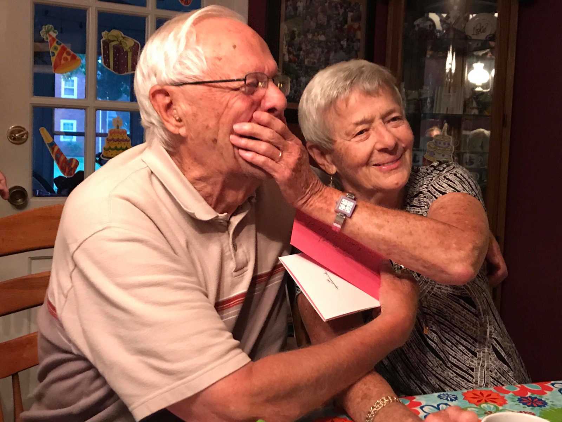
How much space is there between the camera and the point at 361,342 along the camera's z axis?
942mm

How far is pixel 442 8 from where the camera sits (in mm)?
3035

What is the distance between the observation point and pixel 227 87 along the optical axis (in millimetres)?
1015

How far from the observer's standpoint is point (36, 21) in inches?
96.4

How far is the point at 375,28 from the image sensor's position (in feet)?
10.5

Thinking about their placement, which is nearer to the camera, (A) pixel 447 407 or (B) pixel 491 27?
(A) pixel 447 407

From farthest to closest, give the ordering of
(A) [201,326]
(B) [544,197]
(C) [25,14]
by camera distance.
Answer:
(B) [544,197]
(C) [25,14]
(A) [201,326]

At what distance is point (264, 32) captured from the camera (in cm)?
288

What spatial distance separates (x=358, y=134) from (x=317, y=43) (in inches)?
77.2

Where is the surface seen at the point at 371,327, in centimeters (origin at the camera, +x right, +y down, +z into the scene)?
(18, 23, 98)

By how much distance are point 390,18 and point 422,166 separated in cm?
201

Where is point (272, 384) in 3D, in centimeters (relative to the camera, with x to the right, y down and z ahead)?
(-1, 28, 81)

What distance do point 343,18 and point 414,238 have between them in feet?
8.00

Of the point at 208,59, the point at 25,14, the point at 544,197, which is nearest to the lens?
the point at 208,59

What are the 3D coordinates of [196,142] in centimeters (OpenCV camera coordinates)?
(-18, -14, 105)

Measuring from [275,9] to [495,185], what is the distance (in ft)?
5.28

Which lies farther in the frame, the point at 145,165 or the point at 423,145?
the point at 423,145

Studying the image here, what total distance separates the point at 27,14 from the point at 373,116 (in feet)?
6.45

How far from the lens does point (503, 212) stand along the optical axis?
2.94 m

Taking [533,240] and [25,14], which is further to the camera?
[533,240]

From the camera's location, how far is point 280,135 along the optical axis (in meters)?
1.01

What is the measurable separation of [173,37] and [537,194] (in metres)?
2.50

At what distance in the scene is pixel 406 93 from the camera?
308cm
